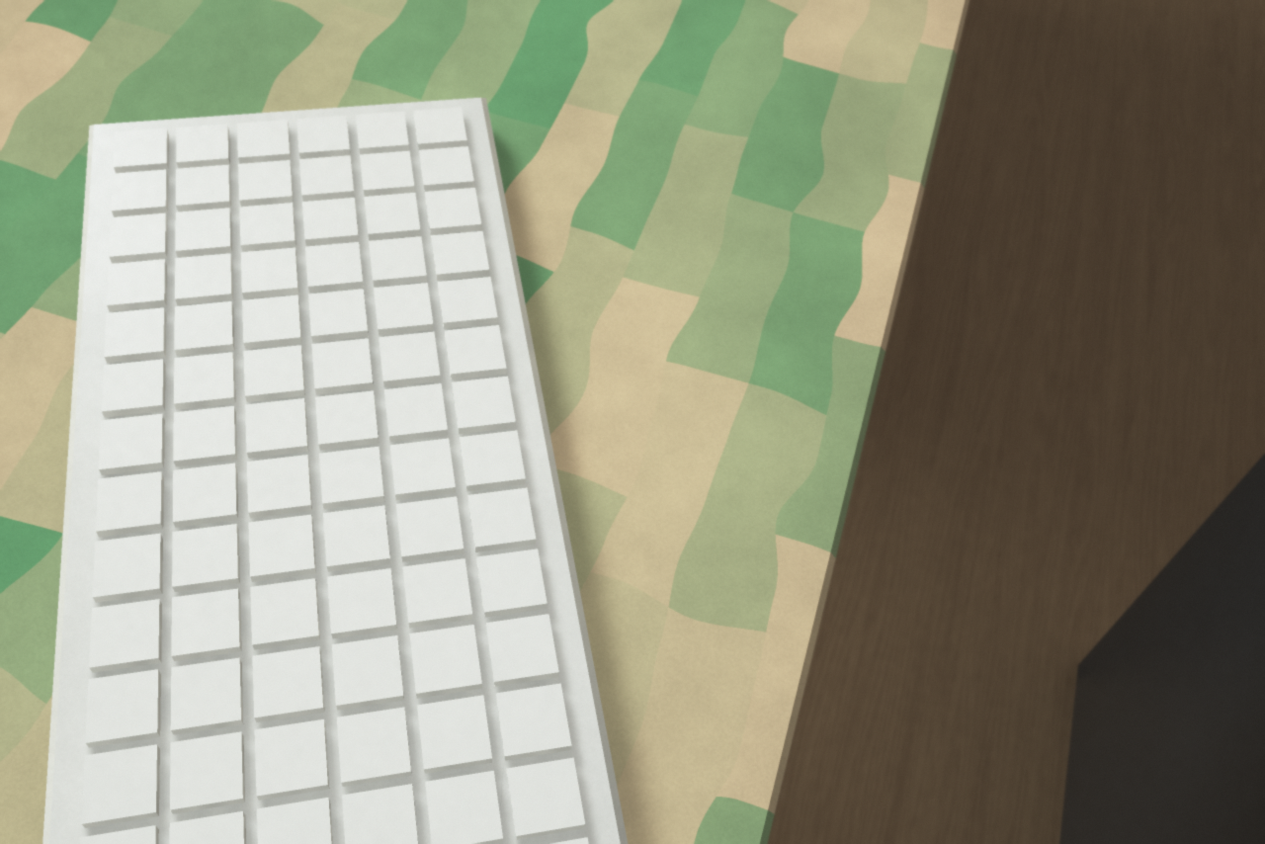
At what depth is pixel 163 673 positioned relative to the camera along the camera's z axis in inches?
12.10

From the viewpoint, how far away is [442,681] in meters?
0.308

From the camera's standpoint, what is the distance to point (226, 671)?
0.306 metres

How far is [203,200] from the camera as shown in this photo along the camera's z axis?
39.2cm

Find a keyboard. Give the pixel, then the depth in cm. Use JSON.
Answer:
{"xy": [314, 500], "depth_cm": 33.8}

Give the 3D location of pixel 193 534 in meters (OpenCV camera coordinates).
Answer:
(-0.113, 0.029, 0.326)

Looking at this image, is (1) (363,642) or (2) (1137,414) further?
(2) (1137,414)

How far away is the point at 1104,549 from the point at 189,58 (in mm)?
1008

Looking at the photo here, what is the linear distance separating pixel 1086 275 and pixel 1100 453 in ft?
0.800

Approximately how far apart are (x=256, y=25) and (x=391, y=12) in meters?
0.050

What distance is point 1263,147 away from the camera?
1.567 meters

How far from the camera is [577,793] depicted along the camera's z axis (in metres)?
0.295

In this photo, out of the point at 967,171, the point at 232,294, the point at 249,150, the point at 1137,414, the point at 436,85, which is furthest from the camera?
the point at 967,171

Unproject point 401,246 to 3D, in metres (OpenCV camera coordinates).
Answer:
(-0.071, -0.054, 0.388)

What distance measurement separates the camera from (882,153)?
0.453m

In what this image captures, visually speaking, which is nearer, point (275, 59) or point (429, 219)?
point (429, 219)

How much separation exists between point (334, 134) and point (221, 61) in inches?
2.90

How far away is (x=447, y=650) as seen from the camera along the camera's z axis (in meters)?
0.313
